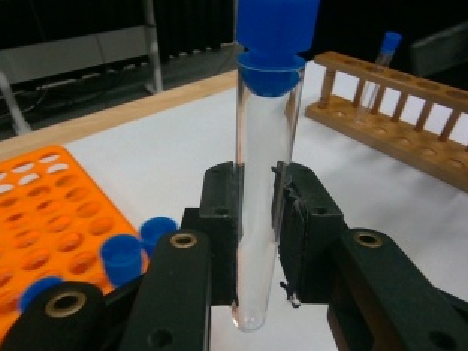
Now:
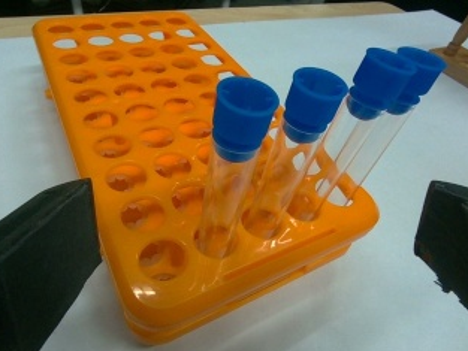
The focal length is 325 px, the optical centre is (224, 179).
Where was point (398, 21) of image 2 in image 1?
hidden
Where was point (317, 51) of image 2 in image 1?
[205, 132]
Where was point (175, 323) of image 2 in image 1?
out of view
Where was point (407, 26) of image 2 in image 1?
hidden
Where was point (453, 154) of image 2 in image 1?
hidden
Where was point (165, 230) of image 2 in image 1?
out of view
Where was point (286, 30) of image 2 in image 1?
[177, 117]
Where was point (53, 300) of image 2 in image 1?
on the gripper
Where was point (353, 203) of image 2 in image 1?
hidden
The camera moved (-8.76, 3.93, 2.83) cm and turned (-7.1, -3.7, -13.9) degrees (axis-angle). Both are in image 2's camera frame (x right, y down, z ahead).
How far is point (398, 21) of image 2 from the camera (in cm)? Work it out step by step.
Same point in image 1: hidden, so can't triangulate
Depth ≈ 51.3 cm
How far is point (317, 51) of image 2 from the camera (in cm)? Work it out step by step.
Same point in image 1: (205, 132)
Lens distortion: small
With the camera's turn undone = (205, 132) rotated by (7.1, 3.7, 13.9) degrees = (243, 90)
Shift in x = 243 − 317 = -74 px
Pixels from centre = 243 − 224 = 19 px
Depth = (focal length × move right − pixels from centre × move ahead) / shift = (325 × (-8.76) − 19 × 2.83) / (-74) = (-2847 − 53.77) / (-74) = -2900.77 / (-74) = 39.2 cm
